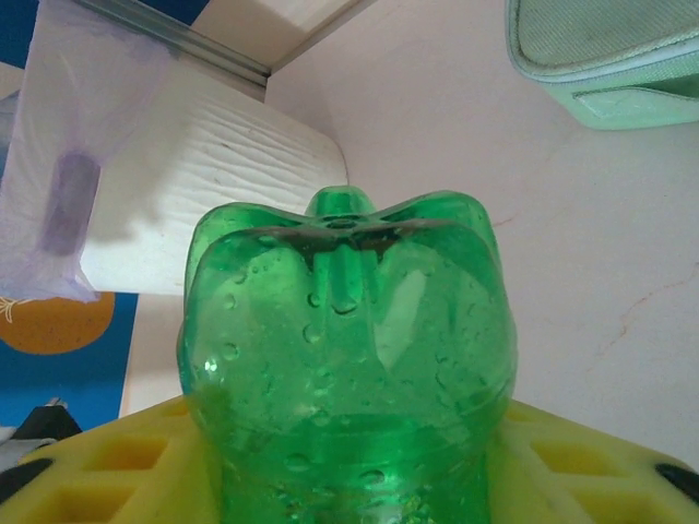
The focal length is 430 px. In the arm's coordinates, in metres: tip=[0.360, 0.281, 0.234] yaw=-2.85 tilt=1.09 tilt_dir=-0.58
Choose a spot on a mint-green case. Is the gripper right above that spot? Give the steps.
Mint-green case: pixel (617, 60)
Going straight down, the gripper lands at: (672, 399)
Gap right in the picture: about 0.029 m (as if seen from straight overhead; perspective puts the point's pixel left of the landing spot)
Gap up in the picture: about 0.146 m
Picture right, in the arm's axes = (cos(yaw), sin(yaw)) = (cos(-2.85), sin(-2.85)) = (-0.958, -0.287)
Picture up, in the arm's axes = (-sin(yaw), cos(yaw)) = (0.287, -0.958)
Move = gap right * picture right + gap up * picture up = 0.029 * (-0.958, -0.287) + 0.146 * (0.287, -0.958) = (0.014, -0.148) m
New position = tip + move = (0.360, 0.281) + (0.014, -0.148) = (0.374, 0.133) m
Length of the move = sqrt(0.014^2 + (-0.148)^2) = 0.149 m
Lined up (within 0.02 m)? 0.149 >= 0.02, so no
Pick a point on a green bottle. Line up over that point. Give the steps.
Green bottle: pixel (347, 357)
Going straight down, the gripper lands at: (672, 399)
Gap right in the picture: about 0.024 m (as if seen from straight overhead; perspective puts the point's pixel left of the landing spot)
Gap up in the picture: about 0.011 m
Picture right, in the arm's axes = (cos(yaw), sin(yaw)) = (cos(-2.85), sin(-2.85)) = (-0.958, -0.287)
Picture up, in the arm's axes = (-sin(yaw), cos(yaw)) = (0.287, -0.958)
Move = gap right * picture right + gap up * picture up = 0.024 * (-0.958, -0.287) + 0.011 * (0.287, -0.958) = (-0.020, -0.017) m
New position = tip + move = (0.360, 0.281) + (-0.020, -0.017) = (0.340, 0.264) m
Length of the move = sqrt((-0.020)^2 + (-0.017)^2) = 0.026 m
Lined up before moving (within 0.02 m)? 0.026 >= 0.02, so no
